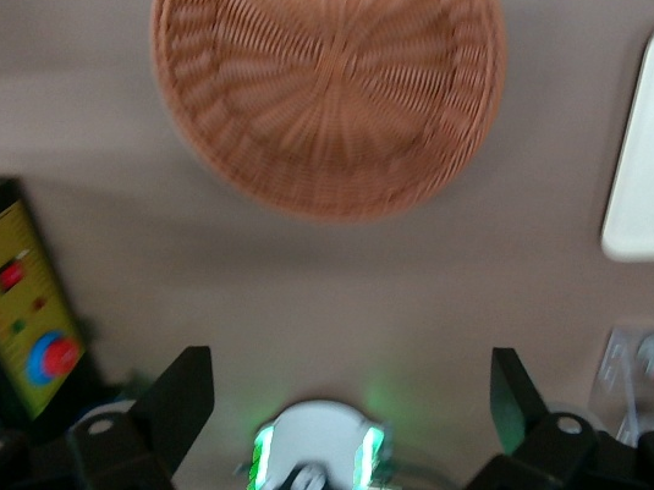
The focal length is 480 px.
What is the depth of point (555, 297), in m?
0.595
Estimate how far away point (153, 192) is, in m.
0.517
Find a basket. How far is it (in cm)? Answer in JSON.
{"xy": [329, 34], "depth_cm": 42.2}
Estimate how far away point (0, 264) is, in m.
0.478
